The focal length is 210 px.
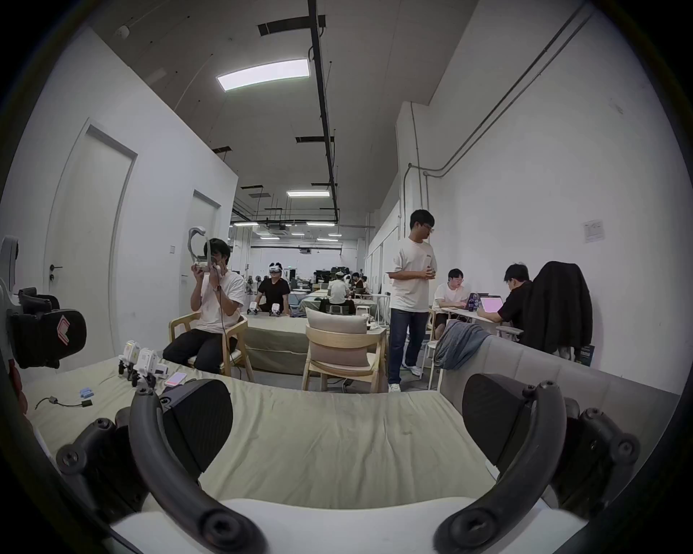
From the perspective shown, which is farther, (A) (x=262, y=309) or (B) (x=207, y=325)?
(A) (x=262, y=309)

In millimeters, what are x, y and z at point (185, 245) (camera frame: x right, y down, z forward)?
(-2335, -470, 2369)

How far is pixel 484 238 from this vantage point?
232.4 cm

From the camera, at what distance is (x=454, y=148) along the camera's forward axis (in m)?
2.847

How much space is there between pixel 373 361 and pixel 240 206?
9311 millimetres

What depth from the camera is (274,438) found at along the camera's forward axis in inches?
21.04

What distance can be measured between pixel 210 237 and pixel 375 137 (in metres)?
5.160

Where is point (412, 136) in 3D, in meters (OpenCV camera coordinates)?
(1.414, -3.046, 3.595)

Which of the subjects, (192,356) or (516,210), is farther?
(516,210)

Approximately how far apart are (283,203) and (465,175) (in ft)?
24.138

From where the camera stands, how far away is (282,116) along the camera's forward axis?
4.151 meters

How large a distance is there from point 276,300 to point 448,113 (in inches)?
182.64

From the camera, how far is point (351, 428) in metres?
0.637

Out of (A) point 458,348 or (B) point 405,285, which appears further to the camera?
(B) point 405,285

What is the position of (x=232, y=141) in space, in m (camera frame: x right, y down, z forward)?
(-3.585, -4.288, 4.863)

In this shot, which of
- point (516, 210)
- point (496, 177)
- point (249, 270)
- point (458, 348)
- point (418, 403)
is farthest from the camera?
point (249, 270)

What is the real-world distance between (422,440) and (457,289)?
98.81 inches

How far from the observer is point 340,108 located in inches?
156.79

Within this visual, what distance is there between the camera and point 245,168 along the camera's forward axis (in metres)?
6.615

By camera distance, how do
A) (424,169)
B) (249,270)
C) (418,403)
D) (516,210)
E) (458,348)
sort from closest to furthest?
(458,348)
(418,403)
(516,210)
(424,169)
(249,270)

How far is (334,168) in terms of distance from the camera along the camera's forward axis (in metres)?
6.995

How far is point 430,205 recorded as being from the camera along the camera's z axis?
3516 millimetres

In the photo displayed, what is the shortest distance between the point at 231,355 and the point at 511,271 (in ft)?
7.336
